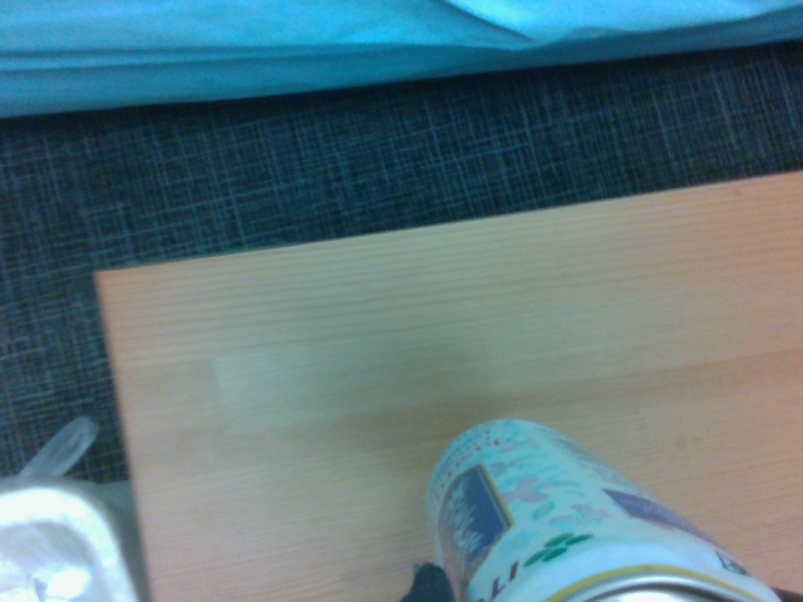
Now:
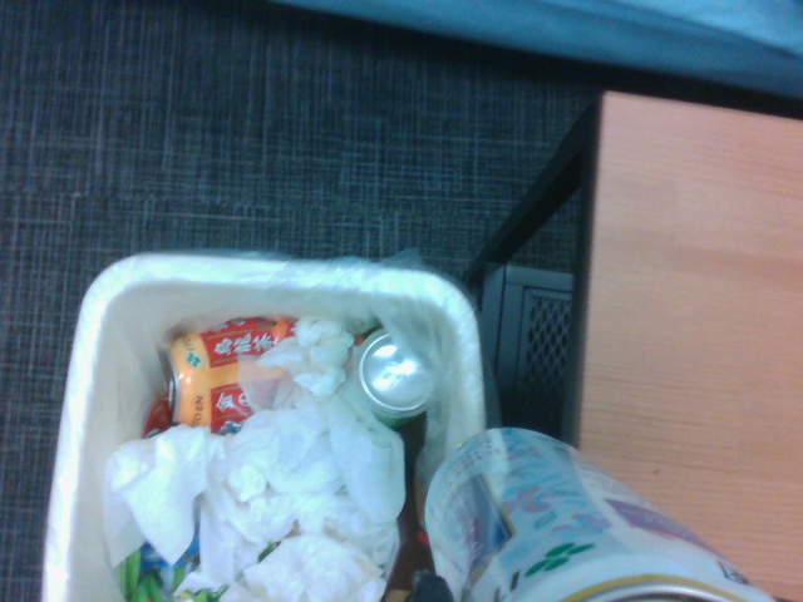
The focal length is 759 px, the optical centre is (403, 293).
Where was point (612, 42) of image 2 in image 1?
[303, 80]
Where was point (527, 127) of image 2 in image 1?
[285, 167]
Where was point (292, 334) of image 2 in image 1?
out of view
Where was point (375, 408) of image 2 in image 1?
out of view
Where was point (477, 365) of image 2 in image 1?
[121, 578]
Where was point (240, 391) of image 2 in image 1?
out of view
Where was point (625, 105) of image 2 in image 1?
[125, 285]
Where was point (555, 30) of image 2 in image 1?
[237, 86]
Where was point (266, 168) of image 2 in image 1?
[16, 294]
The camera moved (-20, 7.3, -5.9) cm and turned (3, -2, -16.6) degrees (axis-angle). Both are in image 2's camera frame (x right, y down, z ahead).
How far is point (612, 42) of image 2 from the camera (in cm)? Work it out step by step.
Same point in image 1: (303, 80)
Lens distortion: small
With the camera's turn undone = (303, 80) rotated by (-3, 2, 16.6) degrees = (389, 107)
Parallax in x = 389 - 612 = -223 px
Pixels from centre = 389 - 403 = -14 px
Depth = (focal length * move right - pixels from centre * move ahead) / parallax = (759 * (-20) - (-14) * (-5.9)) / (-223) = (-15180 - 82.6) / (-223) = -15262.6 / (-223) = 68.4 cm
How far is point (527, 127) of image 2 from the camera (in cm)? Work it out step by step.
Same point in image 1: (285, 167)
Lens distortion: small
With the camera's turn undone = (285, 167) rotated by (-3, 2, 16.6) degrees = (347, 183)
Parallax in x = 347 - 527 = -180 px
Pixels from centre = 347 - 403 = -56 px
Depth = (focal length * move right - pixels from centre * move ahead) / parallax = (759 * (-20) - (-56) * (-5.9)) / (-180) = (-15180 - 330.4) / (-180) = -15510.4 / (-180) = 86.2 cm
